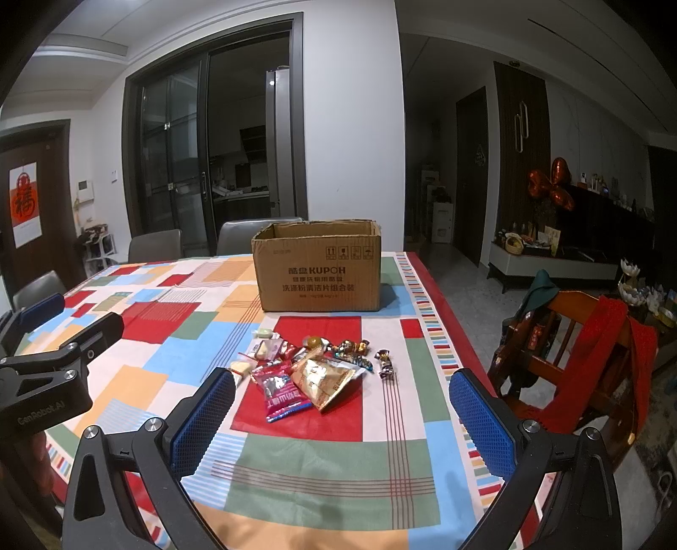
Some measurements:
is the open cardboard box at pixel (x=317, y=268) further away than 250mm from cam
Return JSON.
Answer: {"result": true}
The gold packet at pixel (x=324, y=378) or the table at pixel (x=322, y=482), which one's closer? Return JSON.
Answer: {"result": "table"}
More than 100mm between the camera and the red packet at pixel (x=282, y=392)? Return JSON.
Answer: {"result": true}
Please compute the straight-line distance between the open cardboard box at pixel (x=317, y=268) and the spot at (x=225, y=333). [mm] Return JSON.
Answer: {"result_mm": 210}
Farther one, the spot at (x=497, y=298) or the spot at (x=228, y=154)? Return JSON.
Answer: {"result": "spot at (x=228, y=154)"}
